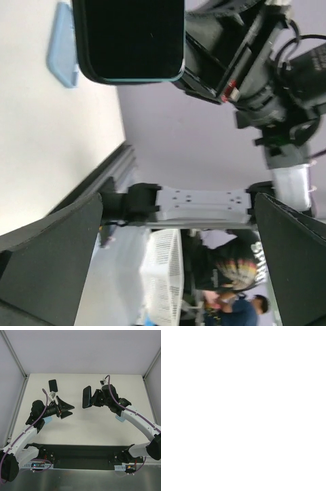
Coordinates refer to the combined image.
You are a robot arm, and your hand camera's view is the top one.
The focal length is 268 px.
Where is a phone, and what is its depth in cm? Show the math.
Pixel: (128, 37)
Edges: (75, 42), (183, 42)
Apparent span = 183 - 75 = 108 px
Real span: about 7.2 cm
Depth = focal length * real span / apparent span = 268 * 7.2 / 108 = 17.9 cm
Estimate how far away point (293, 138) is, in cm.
32.3
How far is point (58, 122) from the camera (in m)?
0.476
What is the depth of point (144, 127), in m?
0.846
